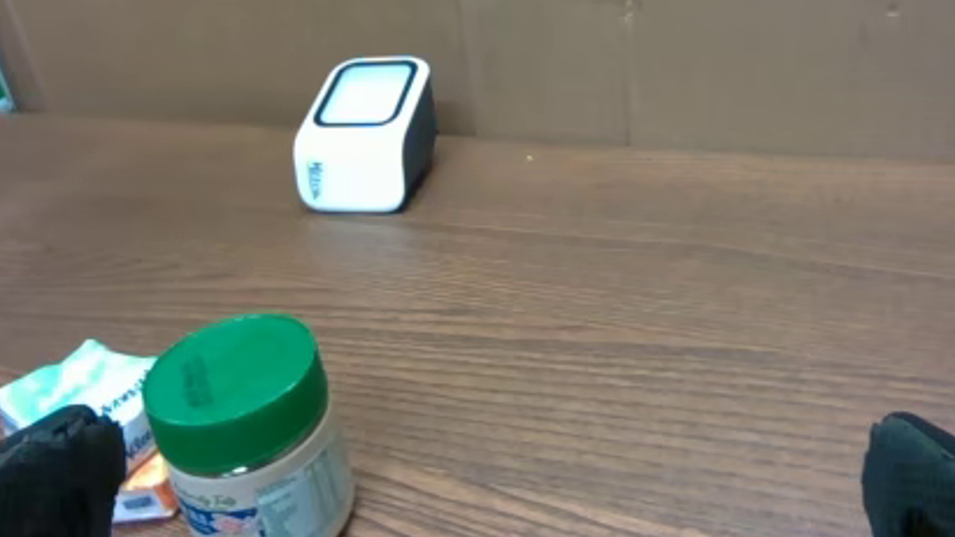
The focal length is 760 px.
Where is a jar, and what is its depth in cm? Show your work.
Location: (238, 398)
Edges: (170, 475), (335, 420)
Size in pixels = sqrt((335 - 170)^2 + (475 - 420)^2) = 174 px
Real size ≈ 6.0 cm
Depth = focal length * real size / size in pixels = 760 * 6.0 / 174 = 26.2 cm
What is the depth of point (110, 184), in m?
0.687
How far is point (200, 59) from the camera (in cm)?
81.8
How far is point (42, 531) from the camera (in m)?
0.080
